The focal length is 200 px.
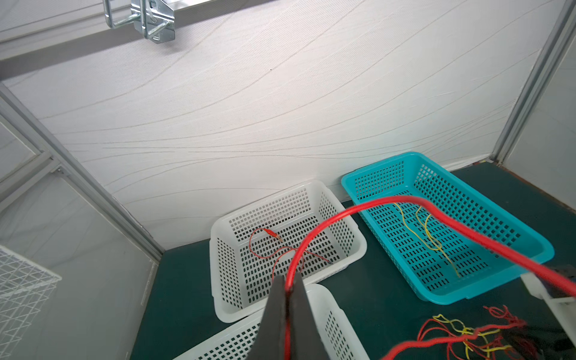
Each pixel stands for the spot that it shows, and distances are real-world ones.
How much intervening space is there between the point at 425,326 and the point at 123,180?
2.481 ft

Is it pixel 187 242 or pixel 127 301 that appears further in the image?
pixel 187 242

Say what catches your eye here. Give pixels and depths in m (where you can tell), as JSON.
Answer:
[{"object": "red cable", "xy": [343, 214]}, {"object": "small white basket", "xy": [227, 268], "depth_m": 0.523}]

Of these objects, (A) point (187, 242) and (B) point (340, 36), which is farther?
(A) point (187, 242)

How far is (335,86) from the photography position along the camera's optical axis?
0.47 meters

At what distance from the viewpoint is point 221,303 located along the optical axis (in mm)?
415

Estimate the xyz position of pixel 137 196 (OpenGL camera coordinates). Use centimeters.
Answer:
(-40.4, -6.0, -55.8)

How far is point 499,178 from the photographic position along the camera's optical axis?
0.61 m

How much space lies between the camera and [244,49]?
394 mm

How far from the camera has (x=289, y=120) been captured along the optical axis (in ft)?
1.63

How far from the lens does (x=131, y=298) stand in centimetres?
55.5

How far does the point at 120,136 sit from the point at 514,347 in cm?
80.6

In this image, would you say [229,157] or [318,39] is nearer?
[318,39]

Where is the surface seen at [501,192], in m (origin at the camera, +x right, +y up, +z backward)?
(0.619, -0.054, -0.574)

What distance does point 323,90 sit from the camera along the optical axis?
46.6 centimetres

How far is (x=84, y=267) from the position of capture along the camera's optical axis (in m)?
0.46

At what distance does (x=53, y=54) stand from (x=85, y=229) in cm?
35.3

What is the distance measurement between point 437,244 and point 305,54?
0.53 metres
